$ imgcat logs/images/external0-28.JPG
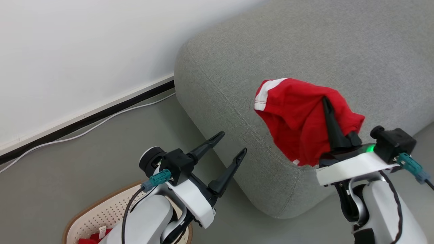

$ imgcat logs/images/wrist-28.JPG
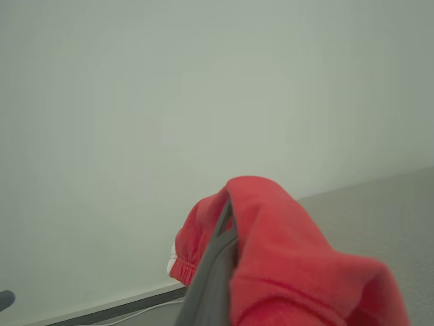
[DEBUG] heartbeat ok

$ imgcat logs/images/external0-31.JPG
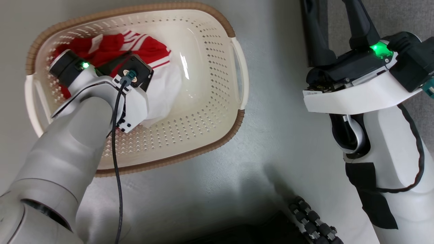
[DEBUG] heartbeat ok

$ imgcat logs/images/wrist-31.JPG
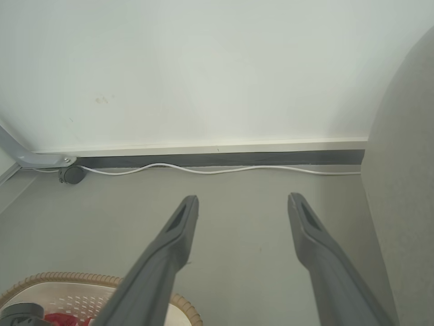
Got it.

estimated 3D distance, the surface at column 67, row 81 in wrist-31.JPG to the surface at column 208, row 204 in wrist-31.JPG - 17 inches.
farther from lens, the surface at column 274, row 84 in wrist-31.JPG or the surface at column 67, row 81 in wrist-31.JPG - The surface at column 67, row 81 in wrist-31.JPG.
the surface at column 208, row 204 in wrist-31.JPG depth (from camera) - 20 inches.
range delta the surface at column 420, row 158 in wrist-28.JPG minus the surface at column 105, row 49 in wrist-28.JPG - 6 inches.
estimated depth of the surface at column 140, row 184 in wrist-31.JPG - 25 inches.
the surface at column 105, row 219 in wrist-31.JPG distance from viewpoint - 22 inches.
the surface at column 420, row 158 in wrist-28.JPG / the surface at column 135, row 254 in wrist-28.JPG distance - 43 inches.
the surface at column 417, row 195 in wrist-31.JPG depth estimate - 7 inches.
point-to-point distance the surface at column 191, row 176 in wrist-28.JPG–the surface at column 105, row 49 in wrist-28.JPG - 16 inches.
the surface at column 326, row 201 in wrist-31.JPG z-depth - 18 inches.
